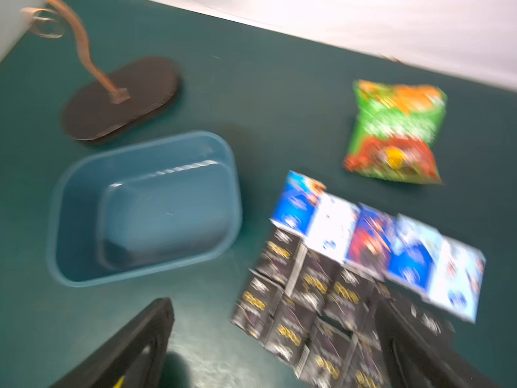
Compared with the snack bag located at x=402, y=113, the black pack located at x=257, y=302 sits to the left in the photo.
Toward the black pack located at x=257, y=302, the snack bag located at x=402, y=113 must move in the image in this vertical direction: down.
